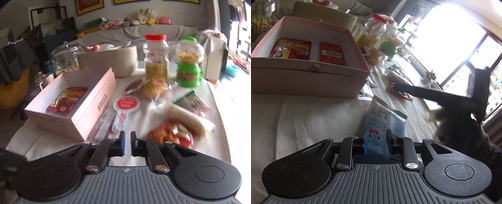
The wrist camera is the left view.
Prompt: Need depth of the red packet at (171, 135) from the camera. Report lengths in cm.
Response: Roughly 18.6 cm.

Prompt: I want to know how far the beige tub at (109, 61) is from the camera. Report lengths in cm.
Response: Roughly 36.8 cm.

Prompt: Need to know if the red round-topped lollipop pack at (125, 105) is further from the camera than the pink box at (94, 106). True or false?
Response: True.

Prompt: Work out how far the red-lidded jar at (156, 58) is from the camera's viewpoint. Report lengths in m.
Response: Roughly 0.326 m.

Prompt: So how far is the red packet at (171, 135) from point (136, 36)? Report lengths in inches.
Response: Roughly 78.1 in.

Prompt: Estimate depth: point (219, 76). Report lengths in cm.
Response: Roughly 143.1 cm.

